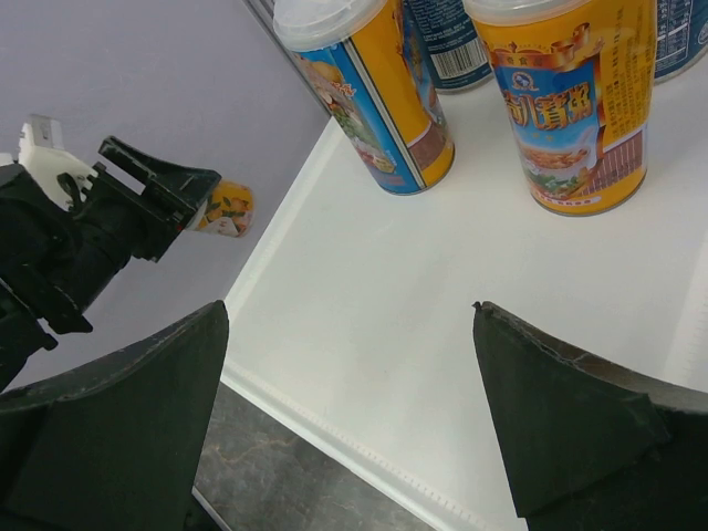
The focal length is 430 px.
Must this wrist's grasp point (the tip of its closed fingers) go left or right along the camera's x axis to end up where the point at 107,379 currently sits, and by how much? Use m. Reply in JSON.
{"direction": "left", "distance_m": 0.047}

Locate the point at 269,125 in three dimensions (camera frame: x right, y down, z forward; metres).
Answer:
(-0.163, -0.274, 0.835)

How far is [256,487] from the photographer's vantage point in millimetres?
610

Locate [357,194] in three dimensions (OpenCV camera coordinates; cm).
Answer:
(0.3, -5.7, 33.7)

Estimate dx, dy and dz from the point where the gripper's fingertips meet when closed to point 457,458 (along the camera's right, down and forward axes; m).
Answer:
(0.055, 0.081, 0.070)

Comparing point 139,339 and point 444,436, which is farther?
point 139,339

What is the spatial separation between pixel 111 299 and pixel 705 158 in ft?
2.53

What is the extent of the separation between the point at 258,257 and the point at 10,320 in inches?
7.08

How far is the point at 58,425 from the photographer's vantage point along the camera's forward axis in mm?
67

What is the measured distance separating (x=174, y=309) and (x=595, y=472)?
82.5 centimetres

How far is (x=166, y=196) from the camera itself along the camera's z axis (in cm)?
40.6

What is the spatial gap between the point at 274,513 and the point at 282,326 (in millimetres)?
400

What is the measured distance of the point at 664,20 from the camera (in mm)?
224

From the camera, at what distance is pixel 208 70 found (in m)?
0.71

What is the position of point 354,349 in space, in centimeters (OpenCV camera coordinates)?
(0.1, 5.3, 27.7)

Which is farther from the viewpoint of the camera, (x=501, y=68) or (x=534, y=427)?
(x=501, y=68)

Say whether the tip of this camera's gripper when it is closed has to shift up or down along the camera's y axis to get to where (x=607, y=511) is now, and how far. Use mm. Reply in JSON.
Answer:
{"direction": "down", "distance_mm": 25}

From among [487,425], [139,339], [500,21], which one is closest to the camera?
[500,21]

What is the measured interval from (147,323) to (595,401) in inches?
32.21

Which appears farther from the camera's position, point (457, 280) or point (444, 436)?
point (457, 280)

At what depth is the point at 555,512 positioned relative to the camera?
8.8 centimetres

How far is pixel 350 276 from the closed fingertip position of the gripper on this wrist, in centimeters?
15.7

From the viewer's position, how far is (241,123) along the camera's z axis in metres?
0.79

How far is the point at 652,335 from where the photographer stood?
202 millimetres

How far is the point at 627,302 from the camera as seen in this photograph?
0.703 ft

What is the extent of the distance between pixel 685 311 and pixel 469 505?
0.14 meters

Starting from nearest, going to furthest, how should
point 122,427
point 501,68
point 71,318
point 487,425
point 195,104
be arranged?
point 122,427 → point 501,68 → point 487,425 → point 71,318 → point 195,104
